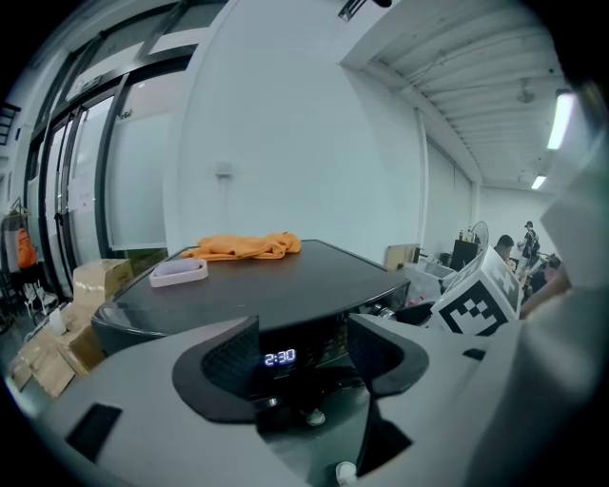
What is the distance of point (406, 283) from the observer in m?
0.256

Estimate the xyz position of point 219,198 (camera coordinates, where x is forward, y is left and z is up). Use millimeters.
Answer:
(756, 496, 279)

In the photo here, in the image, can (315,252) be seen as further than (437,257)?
No

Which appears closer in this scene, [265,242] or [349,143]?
[265,242]

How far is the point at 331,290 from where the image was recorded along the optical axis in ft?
0.787

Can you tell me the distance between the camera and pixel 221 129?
0.659 metres

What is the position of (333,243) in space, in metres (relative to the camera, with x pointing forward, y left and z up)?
(1.069, -0.227, 0.018)

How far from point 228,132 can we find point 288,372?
3.593ft

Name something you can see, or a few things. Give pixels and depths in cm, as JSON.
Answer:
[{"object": "lit display", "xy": [279, 358], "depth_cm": 15.8}]

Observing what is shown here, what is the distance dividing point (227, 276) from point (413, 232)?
1840 millimetres

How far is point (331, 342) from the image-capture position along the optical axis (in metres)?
0.187

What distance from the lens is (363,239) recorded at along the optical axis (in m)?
1.161

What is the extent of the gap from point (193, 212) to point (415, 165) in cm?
207.7

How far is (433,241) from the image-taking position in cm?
190.2

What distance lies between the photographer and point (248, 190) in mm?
805

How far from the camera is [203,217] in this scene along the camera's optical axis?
2.445 feet

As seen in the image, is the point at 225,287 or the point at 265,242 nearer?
the point at 225,287

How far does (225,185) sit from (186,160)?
291 mm
